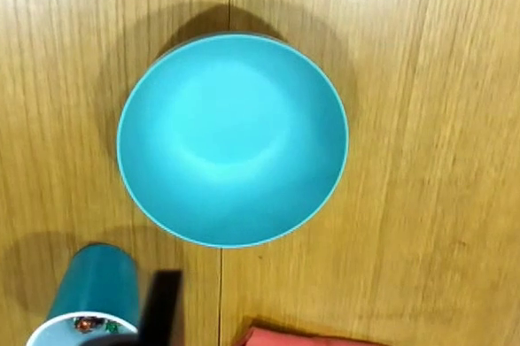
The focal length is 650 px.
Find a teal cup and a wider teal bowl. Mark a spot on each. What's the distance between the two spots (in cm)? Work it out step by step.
Teal cup: pixel (93, 287), depth ≈ 54.9 cm
Wider teal bowl: pixel (230, 141), depth ≈ 55.7 cm
Gap across the image ≈ 17.0 cm
Depth gap = 55.7 - 54.9 = 0.8 cm
Total distance = sqrt(gap across the image^2 + depth gap^2) = sqrt(17.0^2 + 0.8^2) = 17.0 cm
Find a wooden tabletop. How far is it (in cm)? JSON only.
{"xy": [461, 124], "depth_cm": 58.0}
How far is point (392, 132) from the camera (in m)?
0.578
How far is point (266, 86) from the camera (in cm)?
53.4
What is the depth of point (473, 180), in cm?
61.3
